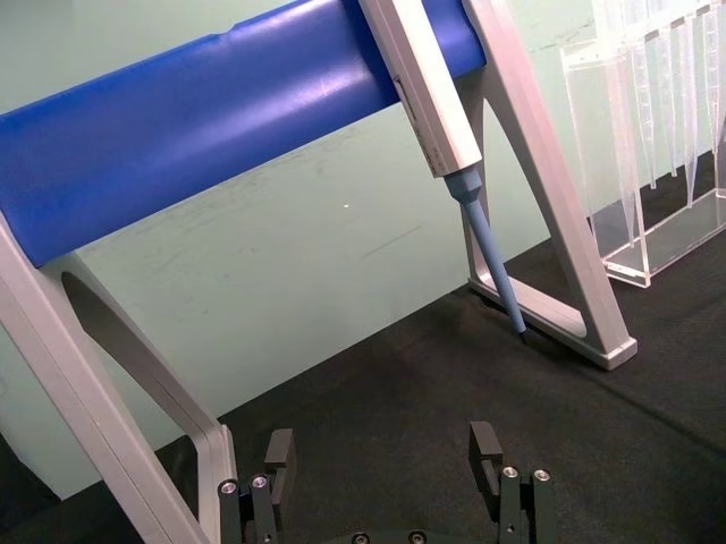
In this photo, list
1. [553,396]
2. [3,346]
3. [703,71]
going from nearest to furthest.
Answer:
1. [553,396]
2. [703,71]
3. [3,346]

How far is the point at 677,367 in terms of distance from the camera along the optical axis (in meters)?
0.279

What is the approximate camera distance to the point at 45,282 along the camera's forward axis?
0.219m

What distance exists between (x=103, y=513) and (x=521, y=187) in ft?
2.438

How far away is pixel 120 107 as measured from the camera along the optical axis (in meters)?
0.223

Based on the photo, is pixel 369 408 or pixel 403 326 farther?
pixel 403 326

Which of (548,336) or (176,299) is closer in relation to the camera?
(548,336)

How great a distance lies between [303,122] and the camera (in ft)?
0.796

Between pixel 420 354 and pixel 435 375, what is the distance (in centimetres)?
3.4

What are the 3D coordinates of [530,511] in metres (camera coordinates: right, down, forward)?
(0.053, 0.079, 0.142)

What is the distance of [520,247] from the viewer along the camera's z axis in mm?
834

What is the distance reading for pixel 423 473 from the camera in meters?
0.279

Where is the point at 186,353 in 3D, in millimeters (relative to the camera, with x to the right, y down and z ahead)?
(-277, 137, 693)

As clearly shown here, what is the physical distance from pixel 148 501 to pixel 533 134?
29.3cm

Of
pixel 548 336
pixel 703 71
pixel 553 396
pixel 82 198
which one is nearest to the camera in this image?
pixel 82 198

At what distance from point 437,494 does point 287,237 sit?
0.492m

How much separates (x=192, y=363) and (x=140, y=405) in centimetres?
10.3

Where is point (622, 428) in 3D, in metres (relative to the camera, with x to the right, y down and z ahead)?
(0.150, 0.095, 0.257)

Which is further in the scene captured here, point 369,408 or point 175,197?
point 369,408

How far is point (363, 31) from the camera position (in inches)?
9.59

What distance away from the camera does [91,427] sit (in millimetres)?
219

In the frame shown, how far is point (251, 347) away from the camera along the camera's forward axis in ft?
2.379

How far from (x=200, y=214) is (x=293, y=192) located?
0.138 m
